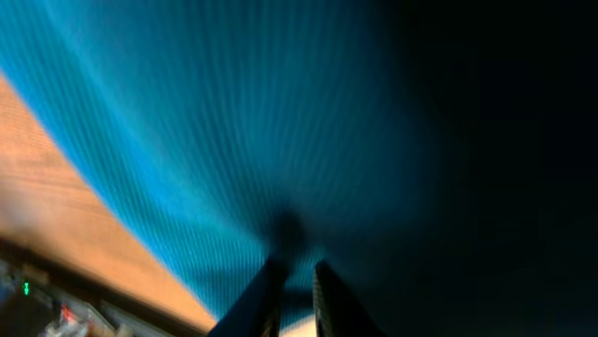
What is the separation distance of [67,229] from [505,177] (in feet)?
1.130

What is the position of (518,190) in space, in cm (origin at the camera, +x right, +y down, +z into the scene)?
(6.2, 0.7, 8.4)

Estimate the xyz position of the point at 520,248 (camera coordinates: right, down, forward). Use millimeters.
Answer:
(71, 26, 95)

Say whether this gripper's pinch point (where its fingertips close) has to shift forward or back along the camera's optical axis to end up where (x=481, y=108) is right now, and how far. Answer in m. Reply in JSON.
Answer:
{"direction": "back", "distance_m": 0.020}

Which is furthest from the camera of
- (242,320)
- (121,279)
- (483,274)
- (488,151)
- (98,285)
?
(98,285)

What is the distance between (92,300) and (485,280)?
0.404 metres

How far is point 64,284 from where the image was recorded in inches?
14.12

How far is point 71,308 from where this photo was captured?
0.377m

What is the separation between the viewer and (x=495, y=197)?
8.7cm

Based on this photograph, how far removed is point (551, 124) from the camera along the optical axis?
73 mm

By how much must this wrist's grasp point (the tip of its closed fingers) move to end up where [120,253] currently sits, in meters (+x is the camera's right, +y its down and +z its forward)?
(-0.155, 0.041, 0.171)

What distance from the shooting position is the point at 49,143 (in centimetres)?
19.3

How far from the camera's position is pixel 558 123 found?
72 millimetres

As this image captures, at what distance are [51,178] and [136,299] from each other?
17.4cm

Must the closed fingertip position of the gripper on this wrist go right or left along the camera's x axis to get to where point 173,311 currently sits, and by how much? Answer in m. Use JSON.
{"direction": "left", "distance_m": 0.125}

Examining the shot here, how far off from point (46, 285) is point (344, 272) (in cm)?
41.3

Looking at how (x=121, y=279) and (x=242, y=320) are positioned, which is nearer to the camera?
(x=242, y=320)

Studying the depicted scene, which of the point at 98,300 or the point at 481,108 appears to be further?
the point at 98,300

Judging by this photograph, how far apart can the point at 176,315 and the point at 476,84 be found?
339mm

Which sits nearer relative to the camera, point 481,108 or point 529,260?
point 481,108

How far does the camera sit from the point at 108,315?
0.358 m

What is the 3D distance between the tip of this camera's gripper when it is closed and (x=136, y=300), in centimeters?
32.1

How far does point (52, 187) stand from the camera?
23.6 centimetres

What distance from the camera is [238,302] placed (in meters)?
0.066

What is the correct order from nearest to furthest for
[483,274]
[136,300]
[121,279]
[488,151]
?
1. [488,151]
2. [483,274]
3. [121,279]
4. [136,300]

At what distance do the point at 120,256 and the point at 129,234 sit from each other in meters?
0.059

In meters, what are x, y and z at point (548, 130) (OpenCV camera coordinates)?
(0.062, -0.009, 0.074)
